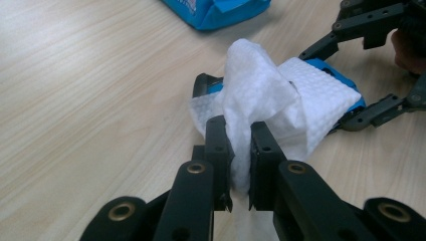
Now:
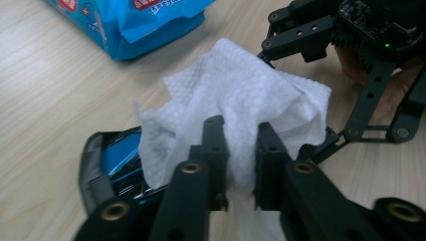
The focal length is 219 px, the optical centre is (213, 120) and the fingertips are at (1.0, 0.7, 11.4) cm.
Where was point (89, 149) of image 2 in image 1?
[200, 83]
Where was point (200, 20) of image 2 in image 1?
[266, 7]
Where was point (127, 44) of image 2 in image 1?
[216, 14]
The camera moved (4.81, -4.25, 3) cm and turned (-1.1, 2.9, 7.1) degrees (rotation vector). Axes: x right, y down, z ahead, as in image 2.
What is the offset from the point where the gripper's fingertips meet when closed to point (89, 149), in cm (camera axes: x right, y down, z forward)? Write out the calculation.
In image 1: (200, 83)
Lens distortion: small
Corrected for the turn = (200, 83) rotated by (1.1, -2.9, -7.1) degrees = (184, 81)
Shift in x = 184 - 89 = 95 px
Pixels from centre = 184 - 213 = -29 px
Depth = (focal length · move right - pixels from centre · move ahead) / shift = (219 · 4.81 - (-29) · 3) / 95 = (1053.39 - (-87)) / 95 = 1140.39 / 95 = 12.0 cm
Right of the camera = (x - centre x) · depth / focal length = (89 - 213) · 12.0 / 219 = -6.8 cm
Down from the camera = (y - centre y) · depth / focal length = (149 - 120) · 12.0 / 219 = 1.6 cm
Offset = (right, down, depth) - fingertips = (-6.8, 1.6, 12.0) - (1.0, 0.7, 11.4) = (-7.8, 0.9, 0.6) cm
Between the fingers? no
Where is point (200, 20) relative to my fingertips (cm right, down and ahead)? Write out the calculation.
In image 1: (266, 7)
Lens distortion: small
Corrected for the turn = (266, 7) rotated by (1.1, -2.9, -7.1) degrees = (240, -2)
Shift in x = 240 - 200 = 40 px
Pixels from centre = 240 - 213 = 27 px
Depth = (focal length · move right - pixels from centre · move ahead) / shift = (219 · 4.81 - 27 · 3) / 40 = (1053.39 - 81) / 40 = 972.39 / 40 = 24.3 cm
Right of the camera ≈ -1.4 cm
Down from the camera ≈ -11.2 cm
Offset = (right, down, depth) - fingertips = (-1.4, -11.2, 24.3) - (1.0, 0.7, 11.4) = (-2.4, -11.9, 12.9) cm
Between the fingers? no
